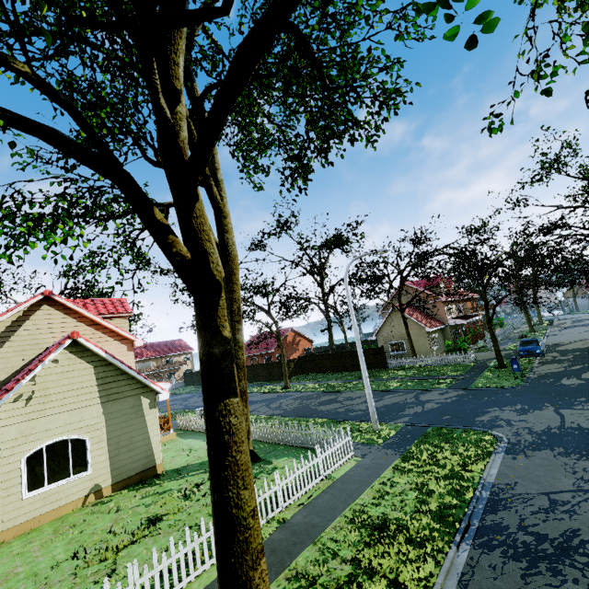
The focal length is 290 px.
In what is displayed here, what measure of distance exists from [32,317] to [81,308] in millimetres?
2173

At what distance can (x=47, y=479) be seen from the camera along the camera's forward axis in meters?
10.6

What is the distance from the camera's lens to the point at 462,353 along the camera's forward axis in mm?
26750

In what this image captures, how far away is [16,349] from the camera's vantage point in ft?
47.4

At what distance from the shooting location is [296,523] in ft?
26.3

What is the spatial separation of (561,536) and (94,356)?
616 inches

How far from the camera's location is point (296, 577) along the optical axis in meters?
6.21

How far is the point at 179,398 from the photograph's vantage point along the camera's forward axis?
40.3 m

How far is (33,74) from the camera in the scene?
3.57m

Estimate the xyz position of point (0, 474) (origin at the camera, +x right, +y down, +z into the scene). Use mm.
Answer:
(-9828, 6014, 9844)

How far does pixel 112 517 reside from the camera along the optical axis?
986cm

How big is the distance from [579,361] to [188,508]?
2592cm

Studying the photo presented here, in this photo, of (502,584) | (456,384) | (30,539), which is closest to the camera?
(502,584)

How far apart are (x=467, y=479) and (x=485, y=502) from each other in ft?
2.98

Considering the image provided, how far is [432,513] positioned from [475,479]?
7.03ft

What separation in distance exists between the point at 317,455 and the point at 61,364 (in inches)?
414

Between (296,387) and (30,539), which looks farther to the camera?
(296,387)

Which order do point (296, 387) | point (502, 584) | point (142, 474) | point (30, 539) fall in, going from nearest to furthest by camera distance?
point (502, 584) < point (30, 539) < point (142, 474) < point (296, 387)

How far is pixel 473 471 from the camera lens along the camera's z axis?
911cm

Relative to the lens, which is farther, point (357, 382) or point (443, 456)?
point (357, 382)

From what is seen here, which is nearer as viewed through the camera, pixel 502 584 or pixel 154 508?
pixel 502 584

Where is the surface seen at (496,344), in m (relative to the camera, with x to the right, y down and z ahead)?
(15.28, 3.79, 22.28)

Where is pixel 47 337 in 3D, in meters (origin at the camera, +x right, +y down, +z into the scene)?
(-12.91, 2.24, 15.39)
